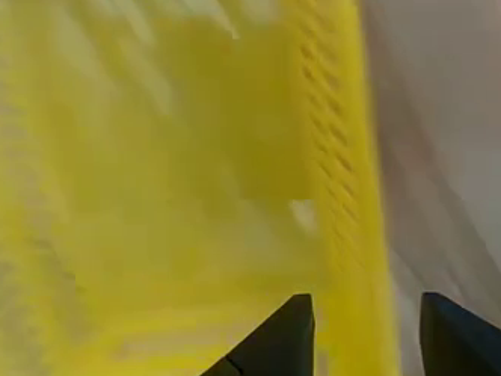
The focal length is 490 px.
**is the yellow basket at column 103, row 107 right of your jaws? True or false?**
False.

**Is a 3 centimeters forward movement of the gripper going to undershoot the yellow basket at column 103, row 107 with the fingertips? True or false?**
True.

